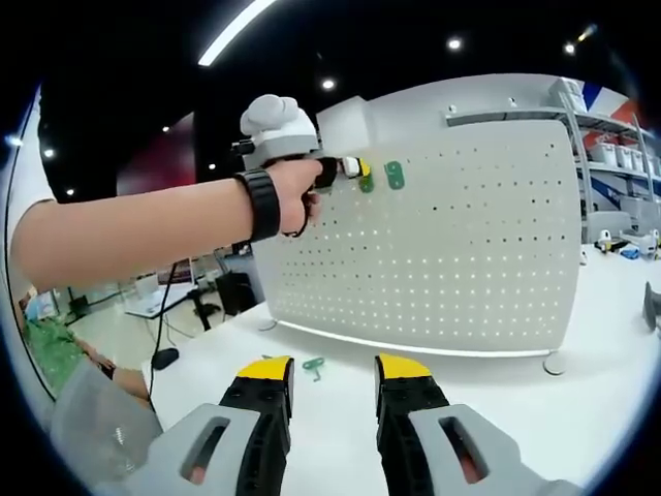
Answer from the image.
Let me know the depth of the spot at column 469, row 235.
Around 10.6 inches.
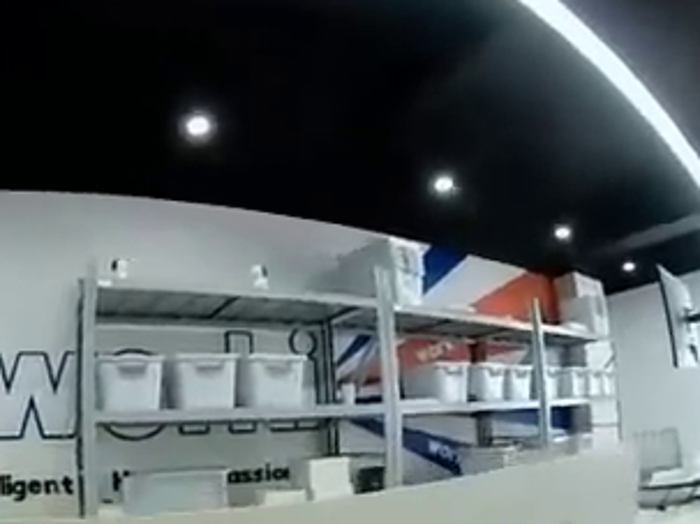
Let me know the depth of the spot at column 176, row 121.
Around 100.7 inches.
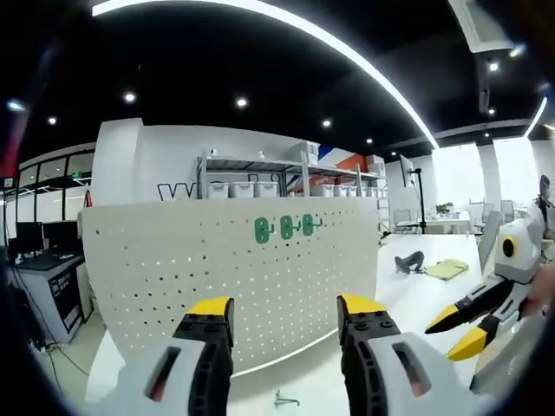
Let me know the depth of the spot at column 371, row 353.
Around 1.7 inches.
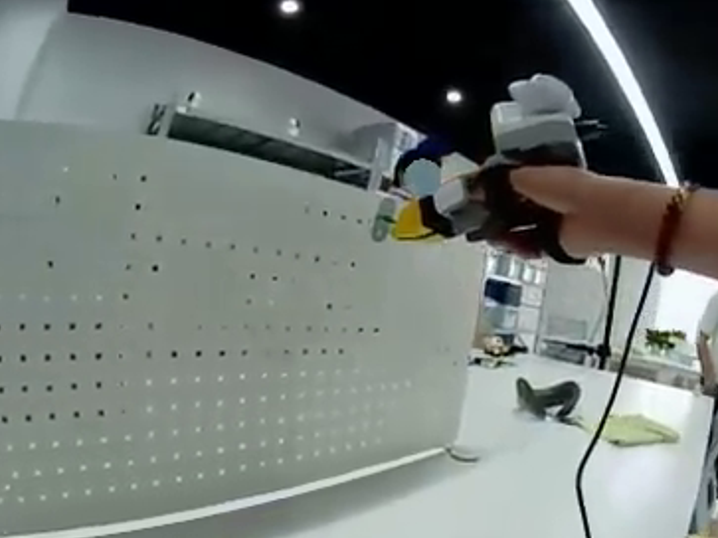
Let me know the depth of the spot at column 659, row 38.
Around 79.8 inches.
